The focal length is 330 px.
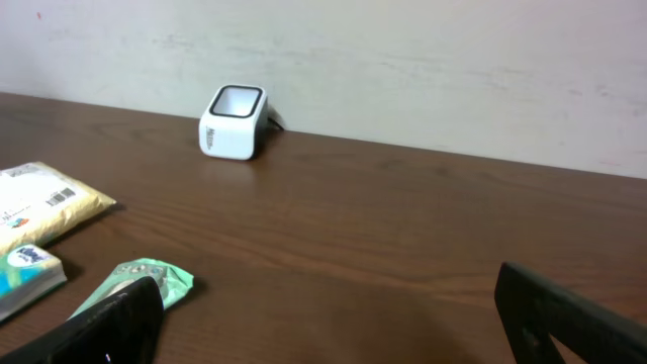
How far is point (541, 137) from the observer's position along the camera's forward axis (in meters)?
0.543

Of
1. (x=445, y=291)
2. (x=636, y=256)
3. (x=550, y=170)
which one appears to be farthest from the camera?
(x=550, y=170)

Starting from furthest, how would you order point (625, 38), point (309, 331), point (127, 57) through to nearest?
point (127, 57) > point (625, 38) > point (309, 331)

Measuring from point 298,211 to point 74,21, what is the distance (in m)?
0.589

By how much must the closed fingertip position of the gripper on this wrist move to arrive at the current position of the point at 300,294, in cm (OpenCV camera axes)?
(-1.8, 7.0, 20.7)

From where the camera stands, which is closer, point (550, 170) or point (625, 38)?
point (625, 38)

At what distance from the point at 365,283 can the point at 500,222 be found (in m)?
0.214

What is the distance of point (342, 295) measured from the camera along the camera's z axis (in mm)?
303

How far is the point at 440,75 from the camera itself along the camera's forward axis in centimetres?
52.9

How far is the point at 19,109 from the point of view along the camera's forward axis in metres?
0.643

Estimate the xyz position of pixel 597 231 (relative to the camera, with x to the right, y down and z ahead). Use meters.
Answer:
(0.352, 0.064, 0.411)

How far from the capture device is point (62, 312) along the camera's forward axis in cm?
27.0

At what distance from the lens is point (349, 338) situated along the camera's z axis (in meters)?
0.267

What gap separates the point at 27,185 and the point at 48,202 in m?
0.036

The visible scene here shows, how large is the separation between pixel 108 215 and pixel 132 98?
37.9 centimetres

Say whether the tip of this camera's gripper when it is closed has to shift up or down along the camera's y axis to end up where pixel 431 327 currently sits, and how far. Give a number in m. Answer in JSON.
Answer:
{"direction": "down", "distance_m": 0.091}

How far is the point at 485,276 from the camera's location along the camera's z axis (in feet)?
1.093

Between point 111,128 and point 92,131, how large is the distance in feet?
0.098

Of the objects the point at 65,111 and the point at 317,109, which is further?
the point at 65,111

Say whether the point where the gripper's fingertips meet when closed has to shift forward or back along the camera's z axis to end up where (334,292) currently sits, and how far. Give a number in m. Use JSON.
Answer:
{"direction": "forward", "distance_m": 0.211}

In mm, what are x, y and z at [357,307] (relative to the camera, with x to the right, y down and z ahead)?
(33, 114, 293)

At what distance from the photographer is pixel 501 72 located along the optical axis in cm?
50.9

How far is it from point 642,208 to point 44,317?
71.3cm

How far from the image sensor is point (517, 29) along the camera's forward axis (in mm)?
479

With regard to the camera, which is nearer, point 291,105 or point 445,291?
point 445,291

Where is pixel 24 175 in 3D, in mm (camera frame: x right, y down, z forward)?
(-324, -6, 356)

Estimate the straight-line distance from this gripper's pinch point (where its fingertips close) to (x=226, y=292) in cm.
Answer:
23.1
